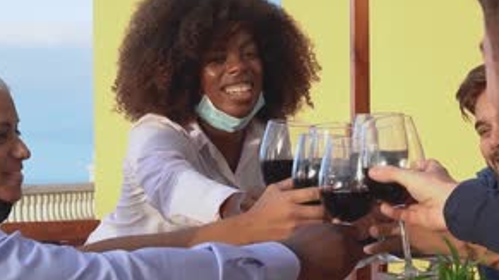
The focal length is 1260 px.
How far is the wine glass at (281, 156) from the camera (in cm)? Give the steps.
Edges: (291, 121), (267, 185)
Actual size ≈ 15.4 cm
Apparent size = √((291 - 267)² + (185 - 121)²) = 68 px
Distance = focal length × actual size / apparent size = 1260 × 15.4 / 68 = 285.4 cm
